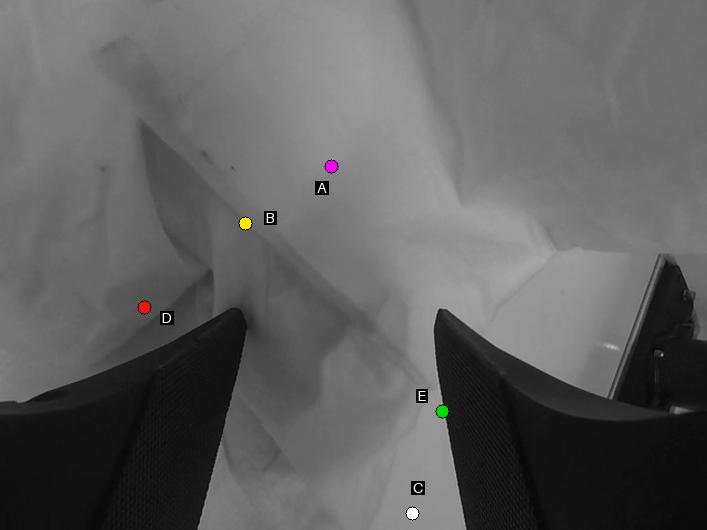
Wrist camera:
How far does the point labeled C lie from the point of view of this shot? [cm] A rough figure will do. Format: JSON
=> {"estimate_cm": 23}
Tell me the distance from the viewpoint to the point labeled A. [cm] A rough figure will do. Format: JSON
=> {"estimate_cm": 18}
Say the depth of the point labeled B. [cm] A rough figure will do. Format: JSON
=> {"estimate_cm": 16}
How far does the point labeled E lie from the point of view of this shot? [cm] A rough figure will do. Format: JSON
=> {"estimate_cm": 24}
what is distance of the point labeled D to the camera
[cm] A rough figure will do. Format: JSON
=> {"estimate_cm": 14}
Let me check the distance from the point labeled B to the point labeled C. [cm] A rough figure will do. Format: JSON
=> {"estimate_cm": 17}
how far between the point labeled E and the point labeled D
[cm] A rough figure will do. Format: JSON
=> {"estimate_cm": 16}
